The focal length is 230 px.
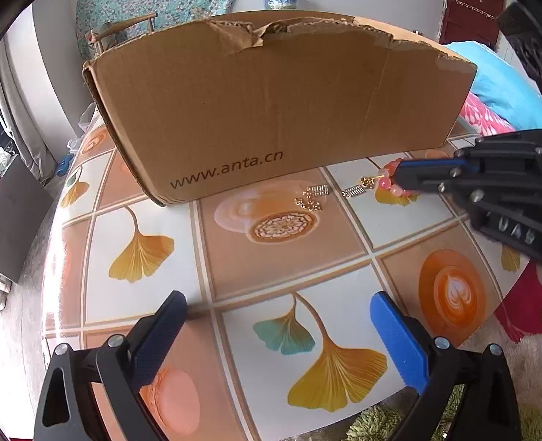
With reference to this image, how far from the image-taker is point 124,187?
16.3 cm

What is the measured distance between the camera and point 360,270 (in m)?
0.12

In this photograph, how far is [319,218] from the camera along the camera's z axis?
138 mm

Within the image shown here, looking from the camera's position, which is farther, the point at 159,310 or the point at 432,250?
the point at 432,250

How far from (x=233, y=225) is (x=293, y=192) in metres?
0.05

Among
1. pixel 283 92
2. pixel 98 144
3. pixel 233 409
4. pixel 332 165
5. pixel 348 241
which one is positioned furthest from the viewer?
pixel 98 144

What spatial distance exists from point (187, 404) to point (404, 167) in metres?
0.19

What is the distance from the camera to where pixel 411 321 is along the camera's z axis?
0.07 metres

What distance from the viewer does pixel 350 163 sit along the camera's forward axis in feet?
0.55

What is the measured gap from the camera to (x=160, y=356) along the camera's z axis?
0.234 ft

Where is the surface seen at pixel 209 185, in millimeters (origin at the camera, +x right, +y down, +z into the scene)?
(-40, -23, 143)

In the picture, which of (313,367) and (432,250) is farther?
(432,250)

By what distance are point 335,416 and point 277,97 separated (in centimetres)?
16.3

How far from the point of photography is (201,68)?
0.08 metres

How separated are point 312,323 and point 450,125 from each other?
0.758ft

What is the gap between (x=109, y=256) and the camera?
125 millimetres

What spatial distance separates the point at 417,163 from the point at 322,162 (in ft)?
0.23

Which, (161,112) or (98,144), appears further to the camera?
(98,144)

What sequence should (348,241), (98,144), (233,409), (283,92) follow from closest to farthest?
(233,409)
(283,92)
(348,241)
(98,144)

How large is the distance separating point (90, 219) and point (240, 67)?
0.16 metres

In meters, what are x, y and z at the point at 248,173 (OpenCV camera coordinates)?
(-0.015, -0.032, 0.147)

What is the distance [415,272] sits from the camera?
113 millimetres

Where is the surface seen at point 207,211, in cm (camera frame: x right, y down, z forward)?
(-4.2, -0.6, 14.4)
